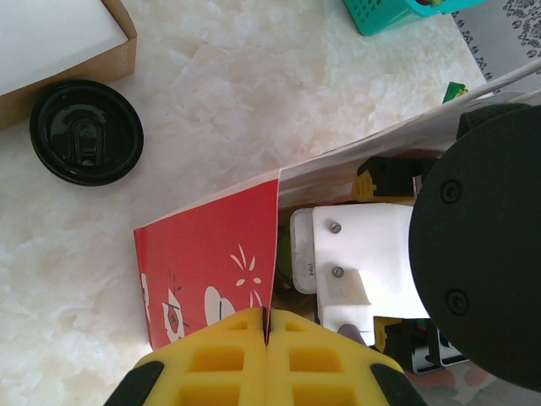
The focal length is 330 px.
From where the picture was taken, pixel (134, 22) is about 0.357 m away.
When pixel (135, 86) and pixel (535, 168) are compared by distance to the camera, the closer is pixel (535, 168).
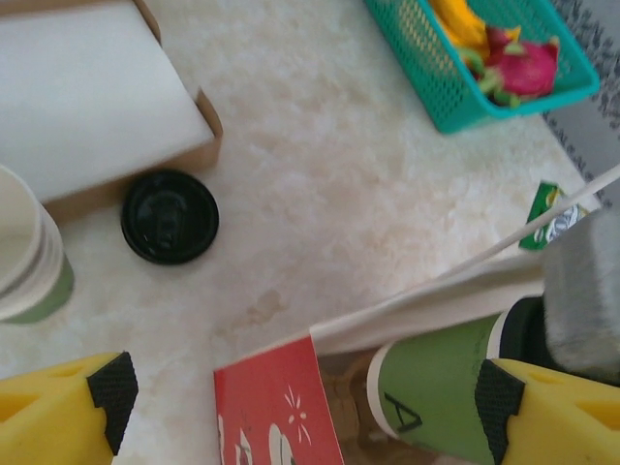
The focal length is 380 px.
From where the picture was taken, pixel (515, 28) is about 0.601 m away.
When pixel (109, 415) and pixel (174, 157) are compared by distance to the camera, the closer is pixel (109, 415).
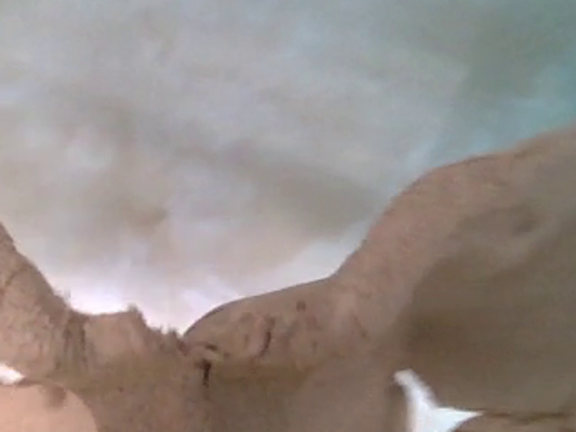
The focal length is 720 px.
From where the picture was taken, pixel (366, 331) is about 0.071 m away.
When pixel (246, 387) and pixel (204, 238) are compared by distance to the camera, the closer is pixel (246, 387).
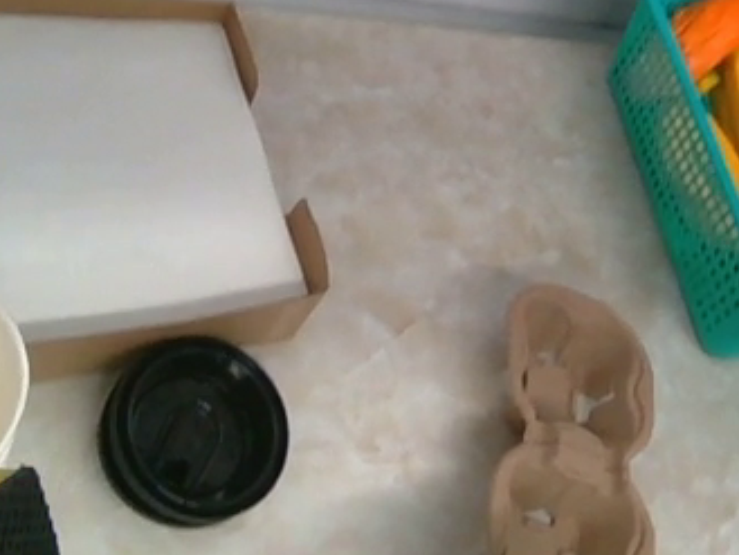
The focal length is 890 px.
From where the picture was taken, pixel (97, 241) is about 0.465 m away.
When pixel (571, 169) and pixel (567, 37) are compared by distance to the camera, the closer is pixel (571, 169).
